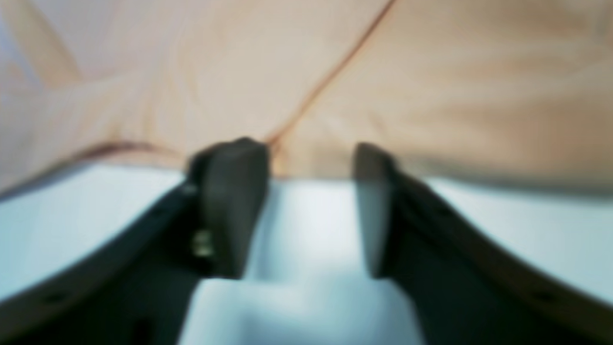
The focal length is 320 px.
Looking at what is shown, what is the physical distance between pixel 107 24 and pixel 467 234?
0.710 feet

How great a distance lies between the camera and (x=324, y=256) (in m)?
0.15

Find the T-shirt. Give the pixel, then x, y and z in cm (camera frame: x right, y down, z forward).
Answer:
(454, 76), at (6.5, -4.2, 14.4)

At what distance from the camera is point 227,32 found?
17.0cm

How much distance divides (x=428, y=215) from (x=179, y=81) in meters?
0.15

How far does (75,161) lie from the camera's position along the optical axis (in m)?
0.19

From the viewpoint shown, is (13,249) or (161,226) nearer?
(161,226)

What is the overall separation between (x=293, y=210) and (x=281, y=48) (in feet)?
0.27

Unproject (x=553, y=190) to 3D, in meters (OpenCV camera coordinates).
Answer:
(0.102, 0.007, 0.133)

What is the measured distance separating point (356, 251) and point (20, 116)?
0.720 ft

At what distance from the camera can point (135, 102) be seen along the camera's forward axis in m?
0.18

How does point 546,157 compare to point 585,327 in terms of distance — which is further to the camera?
point 546,157

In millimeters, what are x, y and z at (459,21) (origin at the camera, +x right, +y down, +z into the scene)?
(68, -67, 144)

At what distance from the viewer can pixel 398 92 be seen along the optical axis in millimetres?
149

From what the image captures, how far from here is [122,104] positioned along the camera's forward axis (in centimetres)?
18.1

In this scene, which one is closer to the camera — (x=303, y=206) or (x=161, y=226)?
(x=161, y=226)

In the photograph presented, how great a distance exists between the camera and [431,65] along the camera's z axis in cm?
14.7

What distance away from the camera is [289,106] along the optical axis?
160 millimetres
